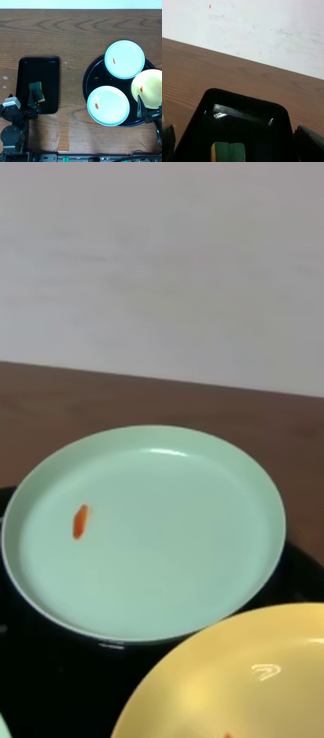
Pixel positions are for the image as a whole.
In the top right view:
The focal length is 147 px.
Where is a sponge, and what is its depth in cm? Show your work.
Location: (228, 152)
Edge pixels: (214, 151), (245, 151)
Size in the image = 245 - 214 = 31 px
Physical size ≈ 5.2 cm
Distance from the camera = focal length · physical size / size in the image = 147 · 5.2 / 31 = 24.7 cm
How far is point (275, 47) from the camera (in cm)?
56.1
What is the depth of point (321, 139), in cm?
7.3
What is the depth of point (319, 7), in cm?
47.5
